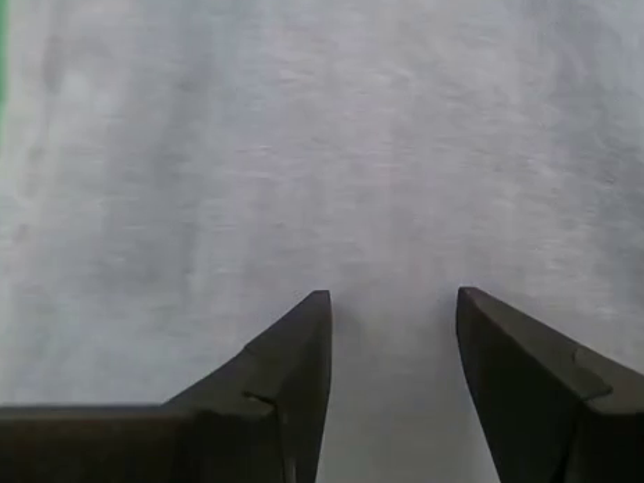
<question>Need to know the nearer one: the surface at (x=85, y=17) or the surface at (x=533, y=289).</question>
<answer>the surface at (x=533, y=289)</answer>
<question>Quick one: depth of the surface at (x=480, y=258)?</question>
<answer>approx. 11.4 centimeters</answer>
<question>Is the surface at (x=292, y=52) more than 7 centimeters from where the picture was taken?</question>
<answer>yes</answer>
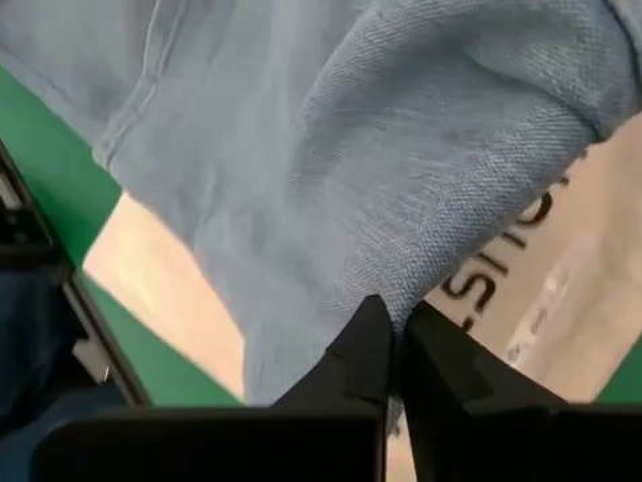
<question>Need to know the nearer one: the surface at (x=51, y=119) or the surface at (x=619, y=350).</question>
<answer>the surface at (x=619, y=350)</answer>
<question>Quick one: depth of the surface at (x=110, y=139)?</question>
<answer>approx. 33.8 centimeters</answer>
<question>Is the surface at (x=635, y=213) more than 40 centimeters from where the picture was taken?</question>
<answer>no</answer>
